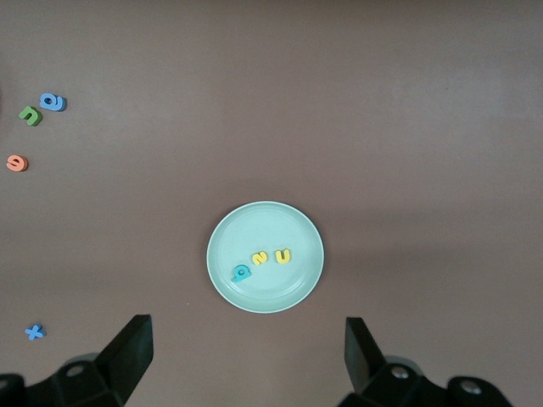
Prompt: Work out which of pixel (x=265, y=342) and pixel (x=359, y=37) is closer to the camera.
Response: pixel (x=359, y=37)

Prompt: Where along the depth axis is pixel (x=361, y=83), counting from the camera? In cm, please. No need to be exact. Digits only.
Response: 54

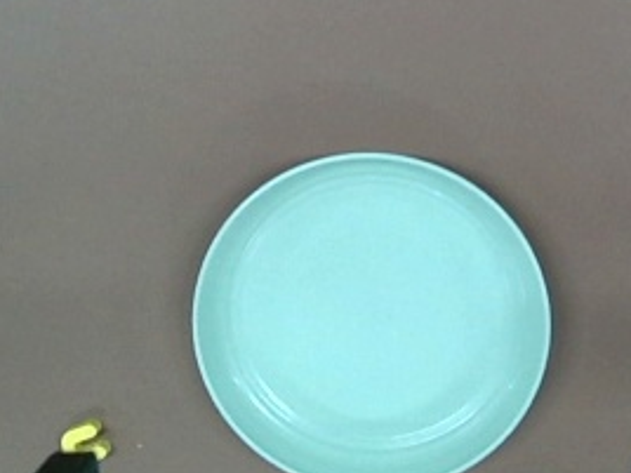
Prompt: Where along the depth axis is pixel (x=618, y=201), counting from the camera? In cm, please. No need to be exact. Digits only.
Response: 50

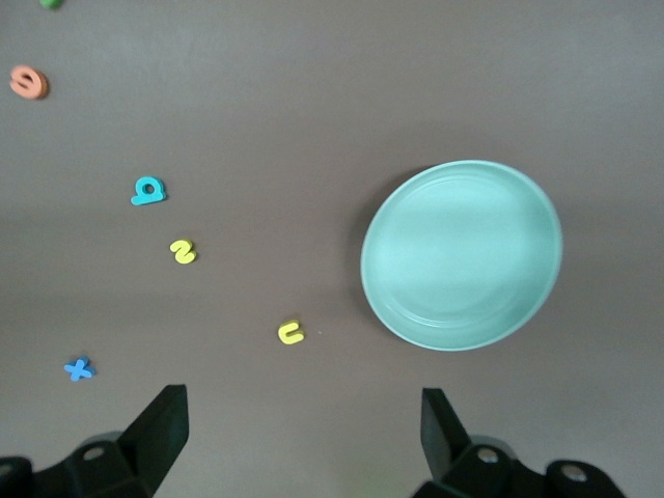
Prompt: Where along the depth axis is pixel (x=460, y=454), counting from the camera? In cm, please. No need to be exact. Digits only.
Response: 11

